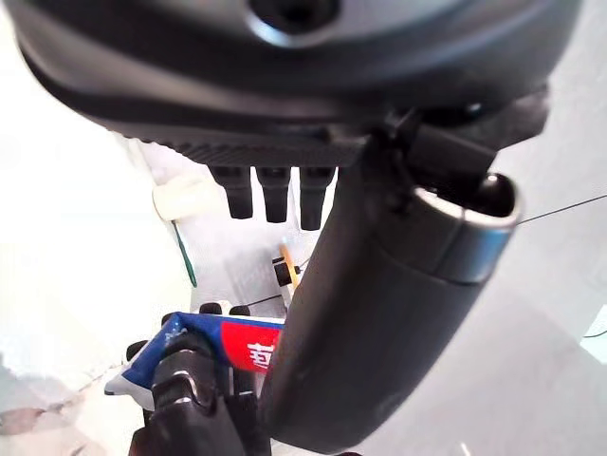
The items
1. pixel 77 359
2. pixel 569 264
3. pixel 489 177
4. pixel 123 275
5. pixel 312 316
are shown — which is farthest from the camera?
pixel 569 264

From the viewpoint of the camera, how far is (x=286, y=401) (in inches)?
3.97

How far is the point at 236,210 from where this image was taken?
0.439 feet

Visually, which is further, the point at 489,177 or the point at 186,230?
the point at 186,230

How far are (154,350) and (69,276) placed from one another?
162 millimetres

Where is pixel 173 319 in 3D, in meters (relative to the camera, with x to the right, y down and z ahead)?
(-0.089, 0.054, 0.191)

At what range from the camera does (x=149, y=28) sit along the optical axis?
1.63 inches

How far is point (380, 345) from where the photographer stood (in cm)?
7.2

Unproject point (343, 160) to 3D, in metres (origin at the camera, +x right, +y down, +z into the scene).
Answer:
(0.009, -0.018, 0.064)

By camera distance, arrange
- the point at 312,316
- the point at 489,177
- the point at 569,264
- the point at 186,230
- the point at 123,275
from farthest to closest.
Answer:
the point at 569,264, the point at 186,230, the point at 123,275, the point at 312,316, the point at 489,177

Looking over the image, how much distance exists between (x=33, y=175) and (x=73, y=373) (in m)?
0.180

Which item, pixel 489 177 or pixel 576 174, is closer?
pixel 489 177

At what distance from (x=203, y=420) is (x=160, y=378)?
0.105ft

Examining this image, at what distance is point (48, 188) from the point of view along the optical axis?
27.2cm

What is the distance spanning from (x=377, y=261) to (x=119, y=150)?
54.4 cm

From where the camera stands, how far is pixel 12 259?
0.678ft

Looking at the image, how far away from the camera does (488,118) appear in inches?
2.00

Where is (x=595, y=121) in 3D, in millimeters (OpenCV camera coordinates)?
(768, -316, 733)

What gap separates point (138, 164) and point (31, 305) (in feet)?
1.341

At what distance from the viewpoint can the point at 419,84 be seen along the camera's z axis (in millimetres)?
45

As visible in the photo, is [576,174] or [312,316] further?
[576,174]

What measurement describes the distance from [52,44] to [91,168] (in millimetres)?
407

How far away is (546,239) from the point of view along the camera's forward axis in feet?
2.889
